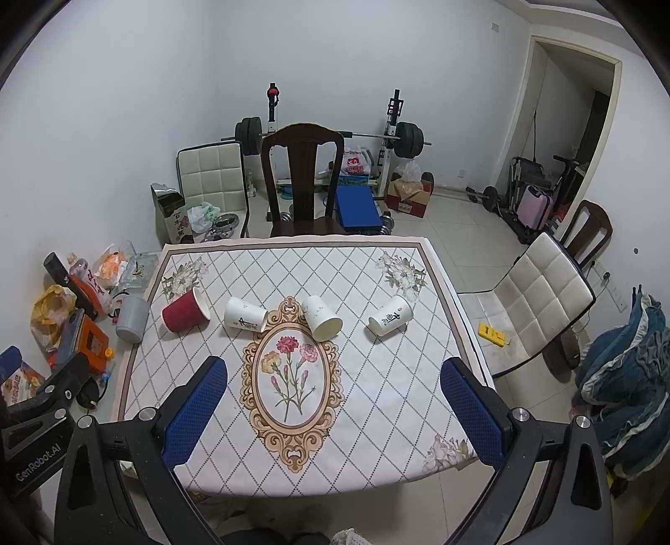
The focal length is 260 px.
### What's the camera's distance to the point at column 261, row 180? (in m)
~2.339 meters

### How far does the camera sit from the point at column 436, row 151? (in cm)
~230.6 centimeters

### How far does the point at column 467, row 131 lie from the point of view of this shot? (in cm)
~210.3 centimeters

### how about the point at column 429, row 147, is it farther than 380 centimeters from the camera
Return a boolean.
False

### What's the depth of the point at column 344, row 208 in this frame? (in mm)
~1819 millimeters

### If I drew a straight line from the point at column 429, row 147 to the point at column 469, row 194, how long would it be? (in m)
~0.836 meters

